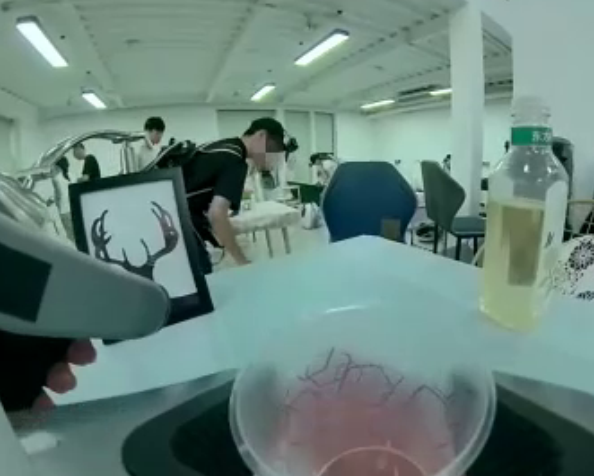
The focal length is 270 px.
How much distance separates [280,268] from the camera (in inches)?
19.10

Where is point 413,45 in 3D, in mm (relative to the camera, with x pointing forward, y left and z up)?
(2899, -1394, 2563)

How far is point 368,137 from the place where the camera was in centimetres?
481.0

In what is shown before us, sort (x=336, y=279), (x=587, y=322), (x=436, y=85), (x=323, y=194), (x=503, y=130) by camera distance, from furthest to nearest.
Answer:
(x=436, y=85) → (x=503, y=130) → (x=323, y=194) → (x=336, y=279) → (x=587, y=322)

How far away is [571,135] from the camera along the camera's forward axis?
156.0 cm

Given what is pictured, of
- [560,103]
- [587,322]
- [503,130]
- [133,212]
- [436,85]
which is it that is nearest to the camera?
[587,322]

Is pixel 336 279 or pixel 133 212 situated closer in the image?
pixel 133 212

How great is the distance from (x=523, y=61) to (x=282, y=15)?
263.7cm

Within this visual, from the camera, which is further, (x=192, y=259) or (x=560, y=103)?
(x=560, y=103)

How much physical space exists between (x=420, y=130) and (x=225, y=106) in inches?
155.45

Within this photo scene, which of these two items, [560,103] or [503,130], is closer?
[560,103]

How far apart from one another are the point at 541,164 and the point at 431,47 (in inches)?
160.86

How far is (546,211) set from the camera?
0.18 m

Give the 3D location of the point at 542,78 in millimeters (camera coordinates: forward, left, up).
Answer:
(1691, -2254, 1604)

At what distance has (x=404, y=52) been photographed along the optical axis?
3279 millimetres

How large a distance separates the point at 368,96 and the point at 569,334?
5.45 metres

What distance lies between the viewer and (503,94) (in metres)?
3.43

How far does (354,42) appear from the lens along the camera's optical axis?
3.24 meters

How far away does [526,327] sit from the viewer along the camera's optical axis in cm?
21.1

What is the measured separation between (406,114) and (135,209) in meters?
5.45

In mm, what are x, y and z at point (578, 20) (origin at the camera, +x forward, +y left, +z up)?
(1195, -2376, 2066)

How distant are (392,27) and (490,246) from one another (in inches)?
146.54

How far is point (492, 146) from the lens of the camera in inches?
148.30
